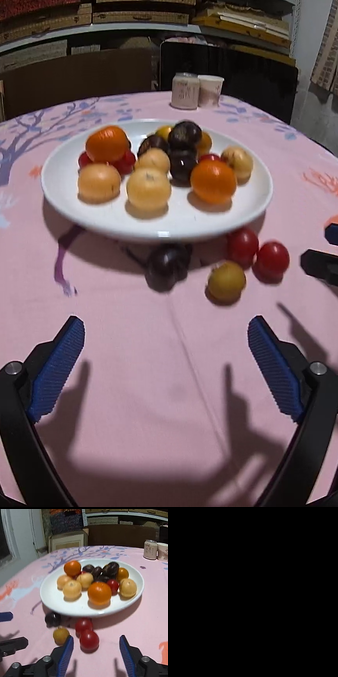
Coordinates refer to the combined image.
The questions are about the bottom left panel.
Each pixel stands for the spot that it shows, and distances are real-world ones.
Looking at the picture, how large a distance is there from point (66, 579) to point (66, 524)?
1.55 m

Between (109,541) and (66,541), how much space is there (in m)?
0.59

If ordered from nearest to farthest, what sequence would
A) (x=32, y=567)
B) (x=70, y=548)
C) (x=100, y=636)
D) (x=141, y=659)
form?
(x=141, y=659) → (x=100, y=636) → (x=32, y=567) → (x=70, y=548)

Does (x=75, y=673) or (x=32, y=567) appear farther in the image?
(x=32, y=567)

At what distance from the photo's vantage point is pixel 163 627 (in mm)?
158

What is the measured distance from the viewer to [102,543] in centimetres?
129.8

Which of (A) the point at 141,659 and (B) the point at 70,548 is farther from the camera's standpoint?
(B) the point at 70,548

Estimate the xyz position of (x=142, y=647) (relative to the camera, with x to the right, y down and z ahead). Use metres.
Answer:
(0.091, 0.083, 0.140)

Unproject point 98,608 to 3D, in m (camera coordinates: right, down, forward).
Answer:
(0.029, 0.030, 0.217)

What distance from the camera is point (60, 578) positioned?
0.945 feet

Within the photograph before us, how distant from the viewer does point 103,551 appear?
1.846ft

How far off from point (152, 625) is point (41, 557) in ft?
2.27

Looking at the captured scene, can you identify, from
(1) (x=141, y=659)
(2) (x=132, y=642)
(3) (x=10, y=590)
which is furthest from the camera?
(3) (x=10, y=590)

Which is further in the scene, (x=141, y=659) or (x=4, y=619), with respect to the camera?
(x=4, y=619)

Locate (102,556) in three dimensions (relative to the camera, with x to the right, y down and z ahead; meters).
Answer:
(0.085, -0.176, 0.505)

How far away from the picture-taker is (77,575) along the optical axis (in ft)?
0.97

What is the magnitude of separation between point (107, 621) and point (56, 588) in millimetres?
170

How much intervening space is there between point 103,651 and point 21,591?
33.0 centimetres

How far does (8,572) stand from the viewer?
1171 millimetres

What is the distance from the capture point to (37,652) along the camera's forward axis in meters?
0.16

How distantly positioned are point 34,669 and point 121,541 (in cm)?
140.1

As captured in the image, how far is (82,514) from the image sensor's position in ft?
4.19

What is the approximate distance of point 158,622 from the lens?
17.0 centimetres
